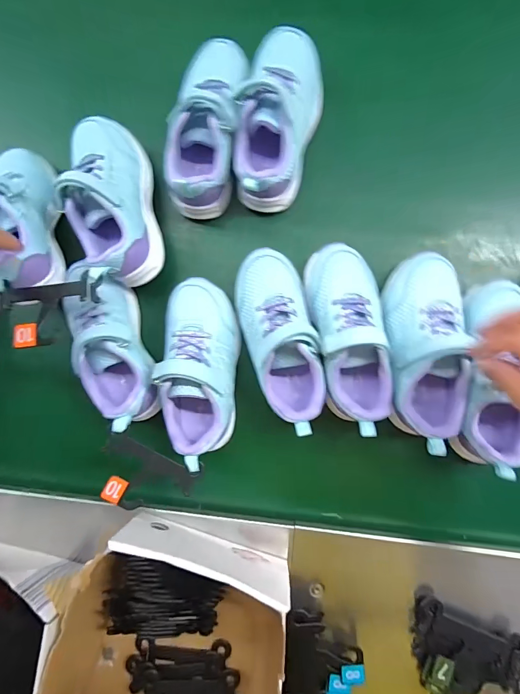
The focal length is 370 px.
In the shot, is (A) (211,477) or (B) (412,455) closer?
(B) (412,455)

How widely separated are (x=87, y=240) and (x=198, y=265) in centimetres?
12.1

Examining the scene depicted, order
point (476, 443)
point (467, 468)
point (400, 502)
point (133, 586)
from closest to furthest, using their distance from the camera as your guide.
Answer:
point (133, 586) < point (476, 443) < point (467, 468) < point (400, 502)

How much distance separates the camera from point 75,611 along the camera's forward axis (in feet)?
1.090

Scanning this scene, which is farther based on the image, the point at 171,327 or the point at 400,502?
the point at 400,502

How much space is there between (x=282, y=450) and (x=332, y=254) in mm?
264

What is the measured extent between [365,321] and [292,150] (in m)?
0.192

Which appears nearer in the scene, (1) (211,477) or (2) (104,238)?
(2) (104,238)

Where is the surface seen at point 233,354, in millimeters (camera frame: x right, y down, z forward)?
(-29, 8, 408)

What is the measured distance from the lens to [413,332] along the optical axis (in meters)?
0.364

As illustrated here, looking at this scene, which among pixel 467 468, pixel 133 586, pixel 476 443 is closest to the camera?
pixel 133 586

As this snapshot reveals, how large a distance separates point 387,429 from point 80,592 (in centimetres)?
36.0

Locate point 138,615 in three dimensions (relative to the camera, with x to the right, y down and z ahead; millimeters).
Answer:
(-114, 253, 346)

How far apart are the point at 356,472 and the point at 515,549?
0.174 meters

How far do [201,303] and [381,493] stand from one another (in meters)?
0.321

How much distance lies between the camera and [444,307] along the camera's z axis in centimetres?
36.3

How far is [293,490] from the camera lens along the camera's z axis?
1.616 feet

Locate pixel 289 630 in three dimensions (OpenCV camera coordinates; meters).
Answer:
(0.030, 0.281, 0.364)

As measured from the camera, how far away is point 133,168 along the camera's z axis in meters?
0.396

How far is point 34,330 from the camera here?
0.340 meters

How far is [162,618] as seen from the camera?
32.9 centimetres

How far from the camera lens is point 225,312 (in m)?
0.404

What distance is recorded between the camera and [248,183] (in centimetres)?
36.1
